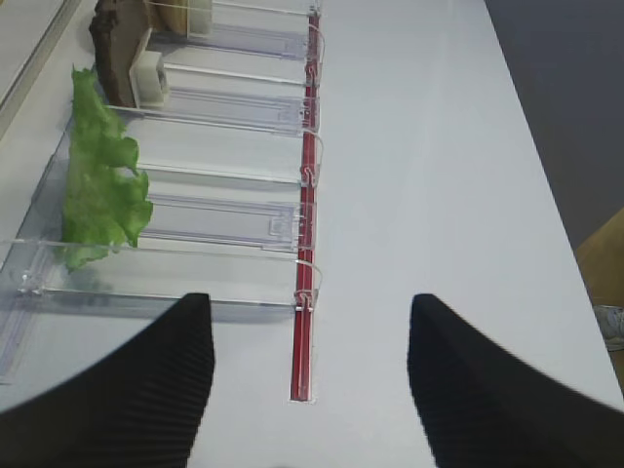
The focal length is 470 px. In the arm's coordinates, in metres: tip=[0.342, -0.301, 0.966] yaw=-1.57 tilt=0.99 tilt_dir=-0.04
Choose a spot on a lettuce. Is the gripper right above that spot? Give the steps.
Lettuce: pixel (97, 185)
Spot straight below the gripper: (288, 443)
Error right in the image ~ -0.112 m
Error up in the image ~ 0.117 m
Image right, in the arm's axes = (cos(yaw), sin(yaw)) = (cos(-1.57), sin(-1.57)) = (0.001, -1.000)
Image up, in the arm's axes = (-sin(yaw), cos(yaw)) = (1.000, 0.001)
Move = error right * image right + error up * image up = -0.112 * (0.001, -1.000) + 0.117 * (1.000, 0.001) = (0.117, 0.112) m
New position = tip + move = (0.342, -0.301) + (0.117, 0.112) = (0.459, -0.189) m
Distance to move = sqrt(0.117**2 + 0.112**2) = 0.162 m
Lined up (within 0.02 m)? 0.162 >= 0.02, so no
